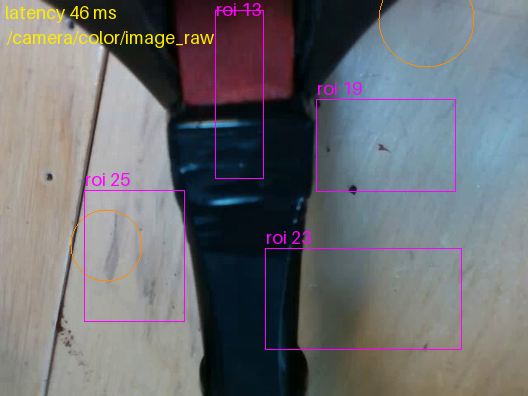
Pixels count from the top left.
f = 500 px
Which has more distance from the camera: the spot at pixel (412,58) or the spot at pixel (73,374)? The spot at pixel (73,374).
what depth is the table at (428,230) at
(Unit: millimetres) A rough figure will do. Roughly 219 millimetres.
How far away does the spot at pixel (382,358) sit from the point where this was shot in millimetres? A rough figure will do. Roughly 242 millimetres.
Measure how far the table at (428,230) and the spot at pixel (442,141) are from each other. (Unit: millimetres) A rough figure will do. Roughly 40 millimetres.
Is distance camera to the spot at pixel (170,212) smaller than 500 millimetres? Yes.
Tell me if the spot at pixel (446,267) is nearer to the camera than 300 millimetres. Yes.
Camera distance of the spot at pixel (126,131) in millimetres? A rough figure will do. Roughly 224 millimetres.
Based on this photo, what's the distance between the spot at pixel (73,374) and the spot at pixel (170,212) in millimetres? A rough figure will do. Roughly 113 millimetres.
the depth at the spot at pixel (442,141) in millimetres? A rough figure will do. Roughly 206 millimetres.
